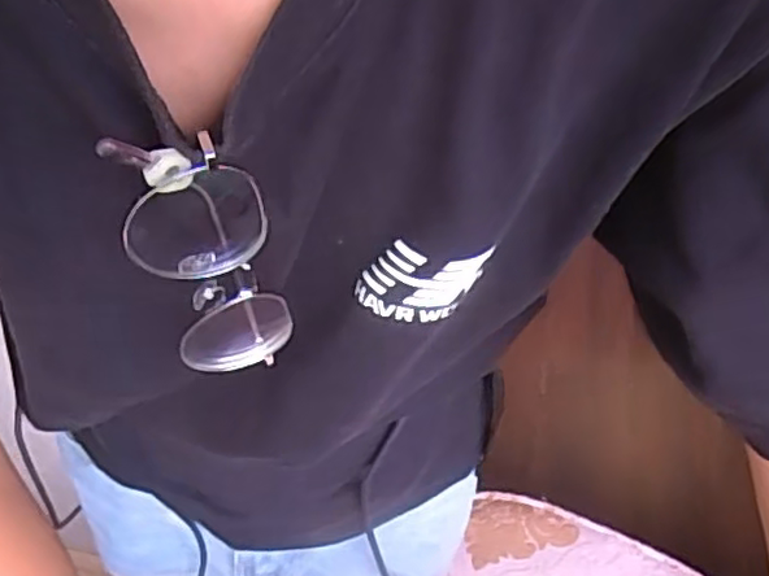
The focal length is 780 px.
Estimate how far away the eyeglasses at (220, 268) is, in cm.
27.5
